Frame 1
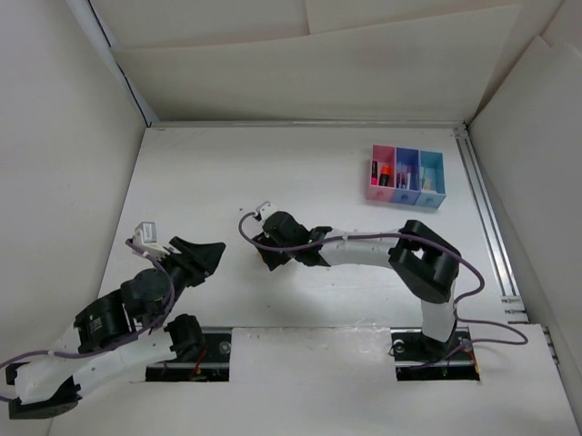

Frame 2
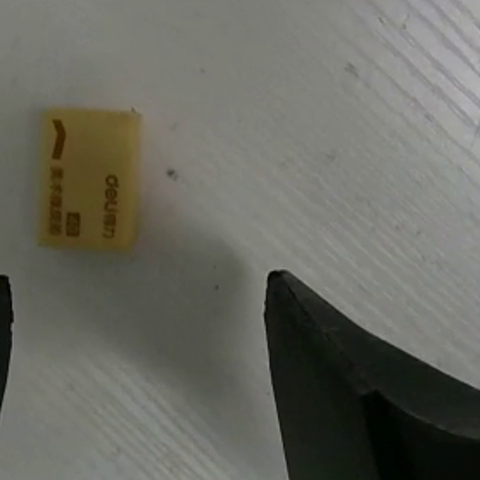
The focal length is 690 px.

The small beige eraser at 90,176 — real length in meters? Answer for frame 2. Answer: approximately 0.032 meters
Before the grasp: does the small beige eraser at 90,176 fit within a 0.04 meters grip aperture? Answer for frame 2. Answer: yes
